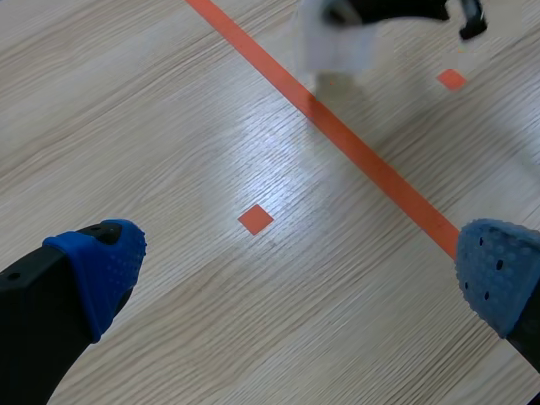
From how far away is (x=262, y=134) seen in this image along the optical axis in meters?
0.34

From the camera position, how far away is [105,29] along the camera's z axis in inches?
16.22

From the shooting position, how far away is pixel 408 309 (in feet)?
0.88

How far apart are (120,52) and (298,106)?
0.627ft

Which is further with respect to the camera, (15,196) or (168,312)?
(15,196)

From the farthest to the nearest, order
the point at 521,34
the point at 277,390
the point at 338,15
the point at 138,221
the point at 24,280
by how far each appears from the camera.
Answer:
1. the point at 521,34
2. the point at 138,221
3. the point at 338,15
4. the point at 277,390
5. the point at 24,280

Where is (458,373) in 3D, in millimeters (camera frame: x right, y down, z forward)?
(123, 111, 249)

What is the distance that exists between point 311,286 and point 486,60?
0.26m

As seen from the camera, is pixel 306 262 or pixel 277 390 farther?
pixel 306 262

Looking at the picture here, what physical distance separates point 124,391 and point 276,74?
0.949ft

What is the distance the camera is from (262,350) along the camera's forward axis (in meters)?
0.26

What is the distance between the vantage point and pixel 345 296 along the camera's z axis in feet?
0.90

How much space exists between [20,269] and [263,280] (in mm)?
218

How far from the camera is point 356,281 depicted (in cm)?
27.9

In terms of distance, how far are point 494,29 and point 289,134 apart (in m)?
0.22

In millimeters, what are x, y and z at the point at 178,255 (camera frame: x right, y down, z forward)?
(-70, 41, 298)

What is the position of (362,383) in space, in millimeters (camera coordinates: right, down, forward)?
(60, 118, 250)

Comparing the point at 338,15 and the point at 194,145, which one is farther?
the point at 194,145

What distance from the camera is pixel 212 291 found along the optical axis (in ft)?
0.93

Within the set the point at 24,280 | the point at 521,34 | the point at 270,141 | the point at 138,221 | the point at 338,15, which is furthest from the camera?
the point at 521,34

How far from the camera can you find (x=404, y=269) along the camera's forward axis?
280 millimetres

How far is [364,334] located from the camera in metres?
0.26

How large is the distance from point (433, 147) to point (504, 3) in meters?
0.19
